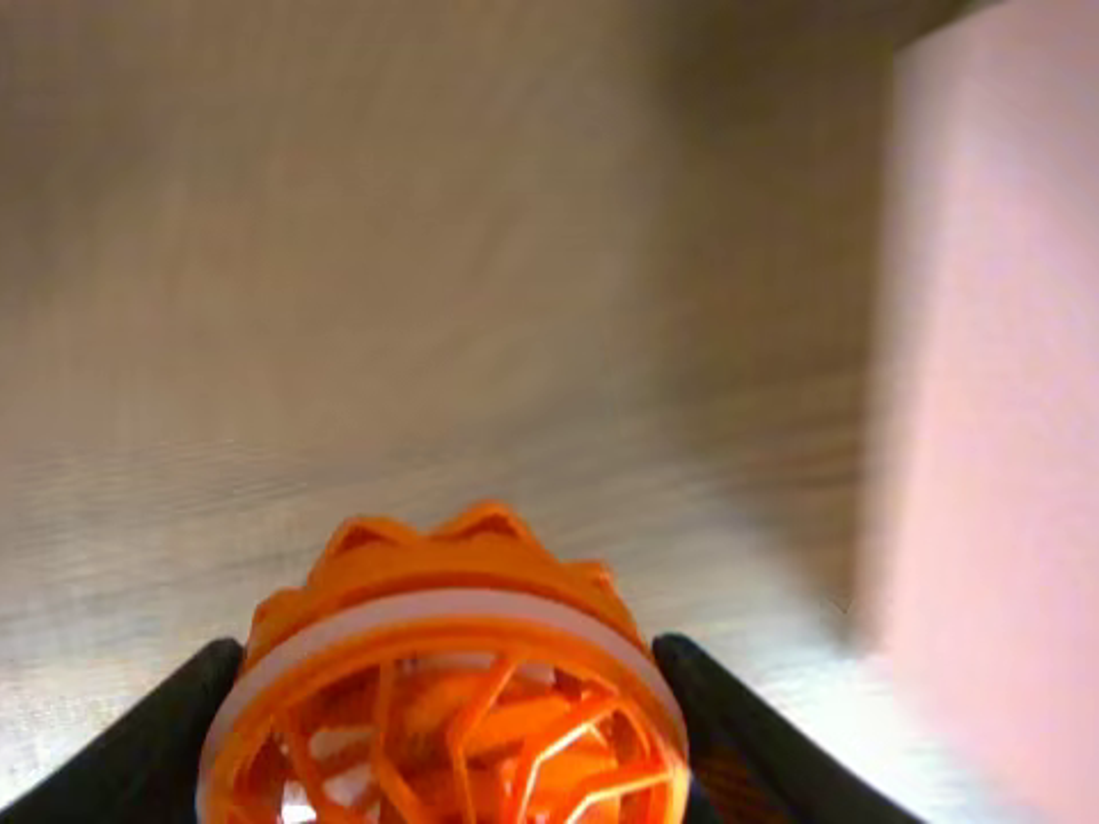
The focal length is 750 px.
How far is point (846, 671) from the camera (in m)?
0.239
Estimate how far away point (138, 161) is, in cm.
19.5
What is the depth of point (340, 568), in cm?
8.0
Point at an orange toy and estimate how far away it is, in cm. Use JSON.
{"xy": [449, 696], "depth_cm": 7.2}
